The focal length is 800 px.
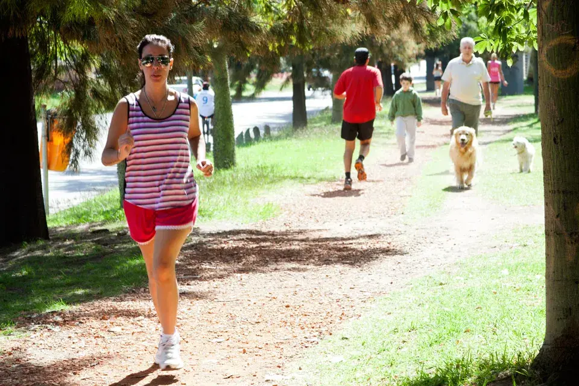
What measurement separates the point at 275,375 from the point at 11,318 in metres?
2.49

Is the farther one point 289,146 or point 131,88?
point 289,146

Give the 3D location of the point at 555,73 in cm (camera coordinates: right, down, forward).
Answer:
(124, -56, 371)

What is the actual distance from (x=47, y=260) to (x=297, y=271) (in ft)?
9.10

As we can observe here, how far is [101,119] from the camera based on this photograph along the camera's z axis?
10.1 metres

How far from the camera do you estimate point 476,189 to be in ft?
40.2

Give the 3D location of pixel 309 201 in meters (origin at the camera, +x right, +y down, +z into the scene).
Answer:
(0.31, 0.13, 12.38)

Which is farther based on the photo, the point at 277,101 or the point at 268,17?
the point at 277,101

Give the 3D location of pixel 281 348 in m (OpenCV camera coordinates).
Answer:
(-0.05, 1.04, 5.34)

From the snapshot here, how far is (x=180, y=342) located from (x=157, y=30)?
326cm

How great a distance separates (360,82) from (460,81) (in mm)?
1542

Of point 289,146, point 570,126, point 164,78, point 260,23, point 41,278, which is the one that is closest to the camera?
point 570,126

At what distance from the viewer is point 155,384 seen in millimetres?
4578

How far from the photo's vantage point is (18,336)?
18.4 ft

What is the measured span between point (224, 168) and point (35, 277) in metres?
9.18

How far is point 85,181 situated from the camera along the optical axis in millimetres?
19516

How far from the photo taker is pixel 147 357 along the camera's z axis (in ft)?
16.8

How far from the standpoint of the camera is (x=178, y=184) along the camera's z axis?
4.57m

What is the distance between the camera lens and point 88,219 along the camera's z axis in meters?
12.2

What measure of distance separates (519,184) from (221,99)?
22.4ft

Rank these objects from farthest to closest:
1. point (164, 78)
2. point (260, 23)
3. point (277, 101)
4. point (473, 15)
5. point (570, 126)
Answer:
point (277, 101) > point (473, 15) > point (260, 23) > point (164, 78) > point (570, 126)

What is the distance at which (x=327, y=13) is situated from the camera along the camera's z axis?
31.7ft

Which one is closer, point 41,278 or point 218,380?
point 218,380
